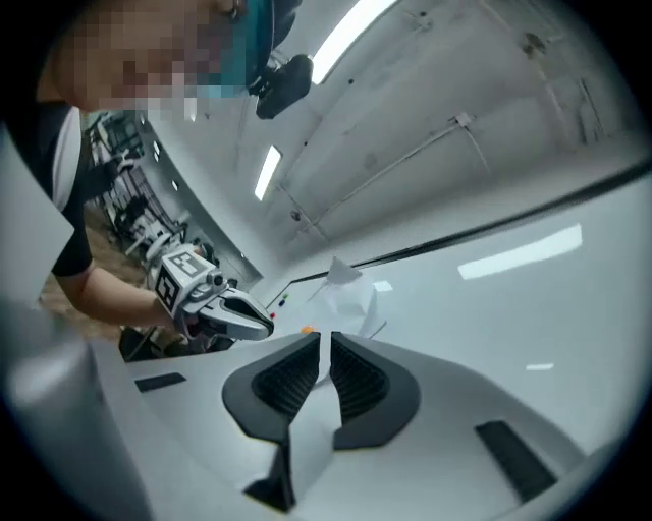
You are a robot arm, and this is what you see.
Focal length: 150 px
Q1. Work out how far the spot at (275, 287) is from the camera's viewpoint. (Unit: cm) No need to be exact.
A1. 280 centimeters

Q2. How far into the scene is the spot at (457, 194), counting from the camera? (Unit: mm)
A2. 996 millimeters

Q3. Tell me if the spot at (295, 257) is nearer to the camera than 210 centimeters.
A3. No

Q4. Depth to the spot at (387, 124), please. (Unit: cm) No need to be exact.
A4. 120 centimeters

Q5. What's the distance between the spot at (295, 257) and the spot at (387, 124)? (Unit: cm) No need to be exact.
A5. 331 centimeters

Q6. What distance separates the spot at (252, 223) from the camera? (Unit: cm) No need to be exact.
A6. 371 centimeters

